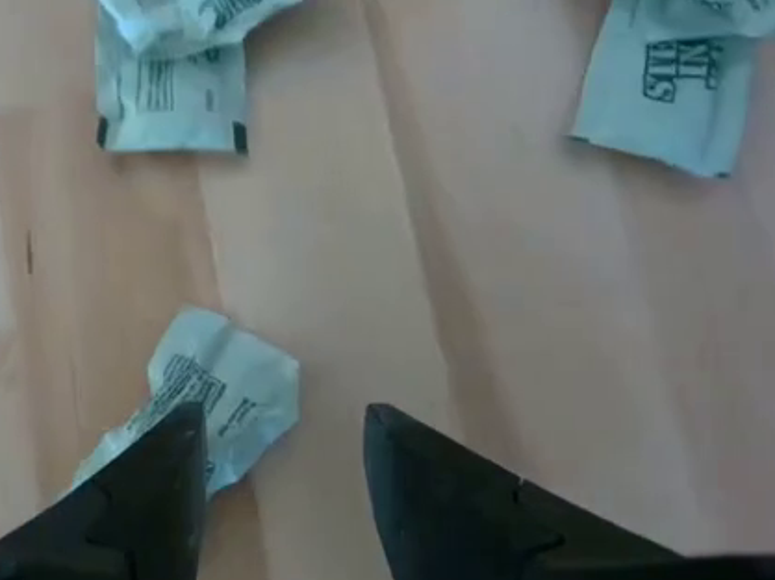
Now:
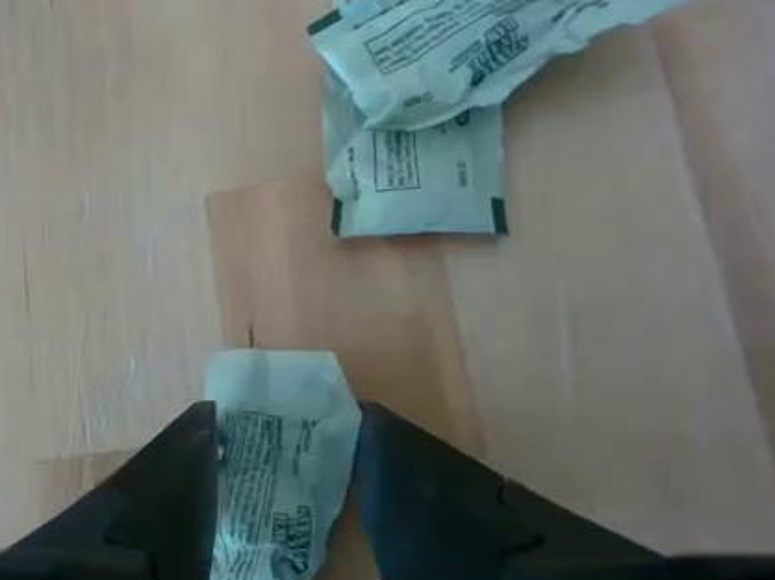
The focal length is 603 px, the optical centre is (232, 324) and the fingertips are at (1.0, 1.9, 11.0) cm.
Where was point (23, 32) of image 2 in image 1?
out of view
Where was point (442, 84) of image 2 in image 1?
[192, 23]
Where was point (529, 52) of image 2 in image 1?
[263, 4]
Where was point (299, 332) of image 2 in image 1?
[73, 242]
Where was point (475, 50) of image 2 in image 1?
out of view
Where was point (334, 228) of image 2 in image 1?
[100, 142]
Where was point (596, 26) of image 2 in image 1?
out of view
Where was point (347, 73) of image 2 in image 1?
[114, 7]
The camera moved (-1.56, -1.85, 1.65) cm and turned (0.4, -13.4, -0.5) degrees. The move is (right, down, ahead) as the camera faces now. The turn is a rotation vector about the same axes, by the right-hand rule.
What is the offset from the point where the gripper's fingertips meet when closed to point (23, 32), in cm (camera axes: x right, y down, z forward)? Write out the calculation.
Match in image 1: out of view, so can't triangulate
Depth ≈ 13.4 cm
Right of the camera = (x - centre x) × depth / focal length = (23 - 232) × 13.4 / 603 = -4.6 cm
Down from the camera = (y - centre y) × depth / focal length = (32 - 324) × 13.4 / 603 = -6.5 cm
From the fingertips = (right, down, depth) - fingertips = (-4.6, -6.5, 13.4) - (1.0, 1.9, 11.0) = (-5.6, -8.4, 2.4) cm
Between the fingers? no
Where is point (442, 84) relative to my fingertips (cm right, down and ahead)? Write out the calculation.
Match in image 1: (192, 23)
Lens distortion: small
Without the rotation = (192, 23) rotated by (-0.4, 13.4, 0.5) degrees = (337, 25)
Shift in x = 337 - 442 = -105 px
Pixels from centre = 337 - 232 = 105 px
Depth = (focal length × move right - pixels from centre × move ahead) / shift = (603 × (-1.56) - 105 × 1.65) / (-105) = (-940.68 - 173.25) / (-105) = -1113.93 / (-105) = 10.6 cm
Right of the camera = (x - centre x) × depth / focal length = (442 - 232) × 10.6 / 603 = 3.7 cm
Down from the camera = (y - centre y) × depth / focal length = (84 - 324) × 10.6 / 603 = -4.2 cm
From the fingertips = (right, down, depth) - fingertips = (3.7, -4.2, 10.6) - (1.0, 1.9, 11.0) = (2.7, -6.1, -0.4) cm
Between the fingers? no
